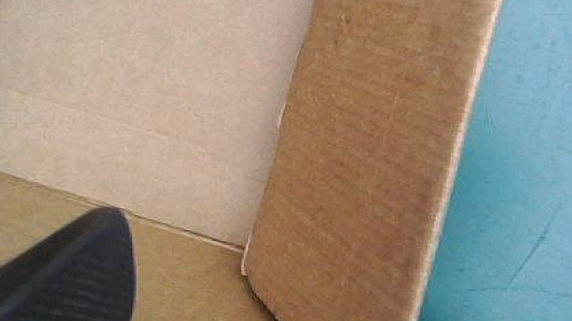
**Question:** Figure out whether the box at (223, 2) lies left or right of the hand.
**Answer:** Measured against the claw, the box at (223, 2) lies left.

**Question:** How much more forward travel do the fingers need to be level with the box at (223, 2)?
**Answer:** To be level with the box at (223, 2), the gripper must still advance 0.190 meters.

